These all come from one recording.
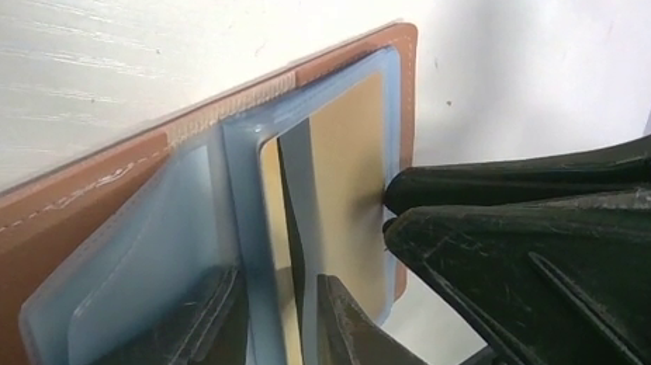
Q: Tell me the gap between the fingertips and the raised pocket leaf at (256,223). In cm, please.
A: roughly 1.6cm
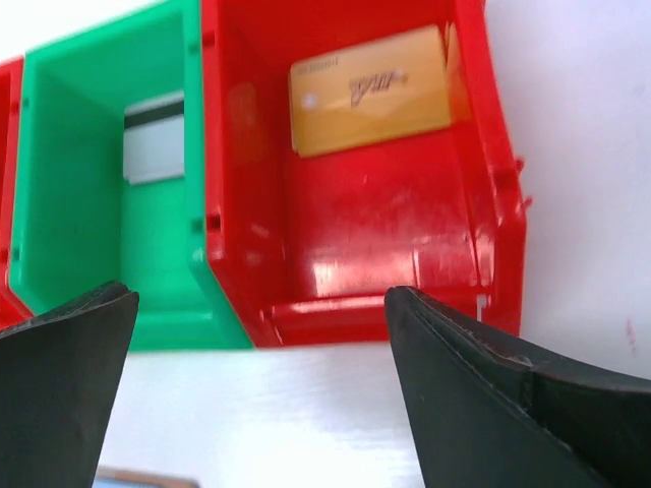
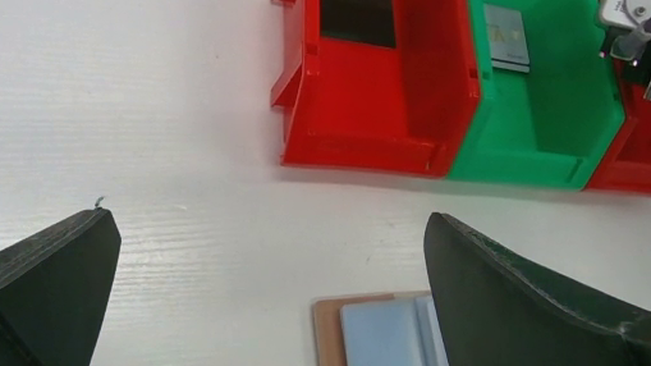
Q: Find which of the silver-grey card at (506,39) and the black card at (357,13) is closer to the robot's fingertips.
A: the black card
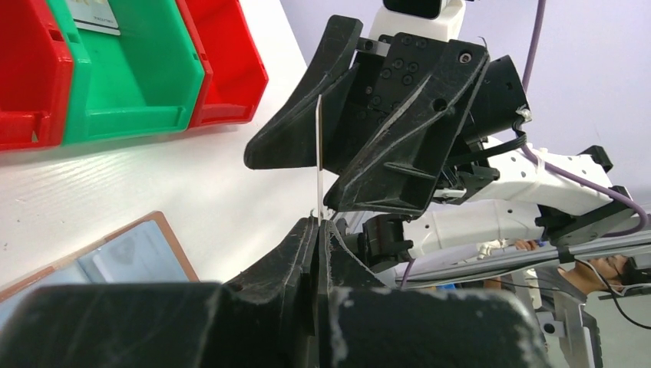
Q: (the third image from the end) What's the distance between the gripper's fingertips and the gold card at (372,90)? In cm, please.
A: roughly 15.7cm
